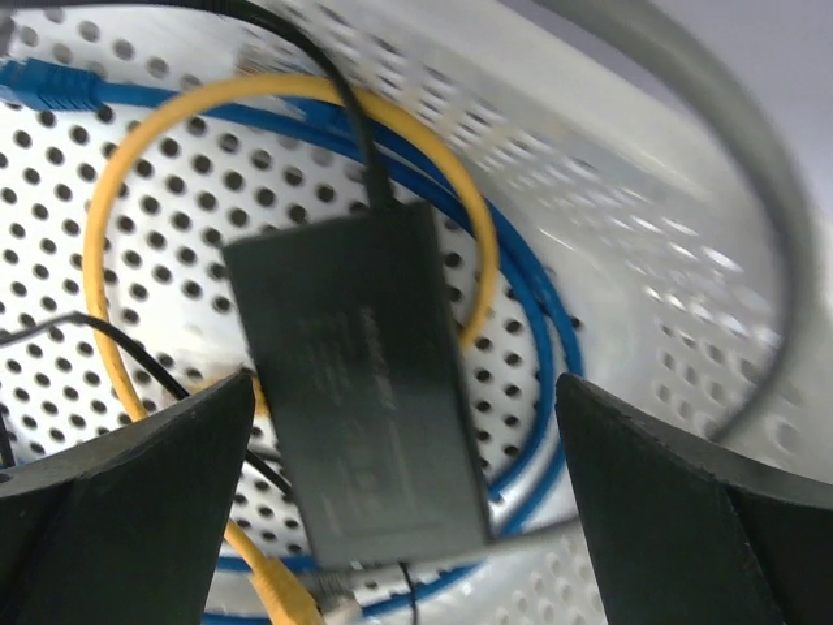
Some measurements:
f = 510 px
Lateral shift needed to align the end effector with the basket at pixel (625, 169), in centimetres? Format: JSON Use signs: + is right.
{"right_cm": 4.2}
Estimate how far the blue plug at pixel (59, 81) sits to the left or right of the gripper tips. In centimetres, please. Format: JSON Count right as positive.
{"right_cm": -10.5}
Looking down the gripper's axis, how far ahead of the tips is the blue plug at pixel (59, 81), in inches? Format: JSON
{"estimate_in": 2.9}
